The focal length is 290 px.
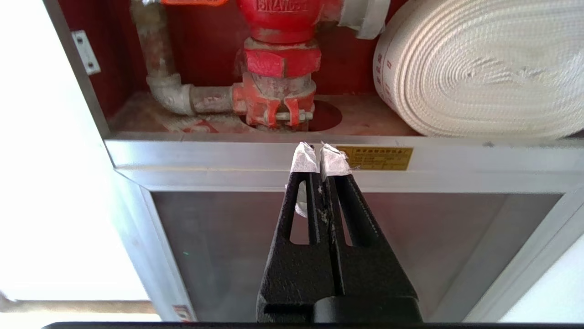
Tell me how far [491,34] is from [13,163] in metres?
0.886

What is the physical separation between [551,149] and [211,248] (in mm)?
475

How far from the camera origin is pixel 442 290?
0.553 metres

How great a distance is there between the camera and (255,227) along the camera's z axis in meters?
0.428

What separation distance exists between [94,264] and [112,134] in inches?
27.92

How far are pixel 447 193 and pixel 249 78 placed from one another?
304 mm

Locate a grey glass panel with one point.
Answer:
(399, 235)

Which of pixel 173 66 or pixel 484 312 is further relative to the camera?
pixel 484 312

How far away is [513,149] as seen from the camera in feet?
1.150

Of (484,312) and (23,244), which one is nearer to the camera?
(484,312)

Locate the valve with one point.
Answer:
(278, 60)

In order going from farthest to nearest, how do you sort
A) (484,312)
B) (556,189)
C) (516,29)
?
(484,312), (556,189), (516,29)

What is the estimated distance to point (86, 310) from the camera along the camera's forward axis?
0.976 meters

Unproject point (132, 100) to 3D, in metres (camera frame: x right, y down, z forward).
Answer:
(-0.238, -0.098, 0.434)

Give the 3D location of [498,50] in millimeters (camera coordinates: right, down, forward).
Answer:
(229, -130, 324)

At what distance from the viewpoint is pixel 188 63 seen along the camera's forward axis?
450 mm

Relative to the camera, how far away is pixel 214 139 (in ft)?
1.134

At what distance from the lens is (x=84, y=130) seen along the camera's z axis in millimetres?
329

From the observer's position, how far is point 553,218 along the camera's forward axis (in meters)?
0.425
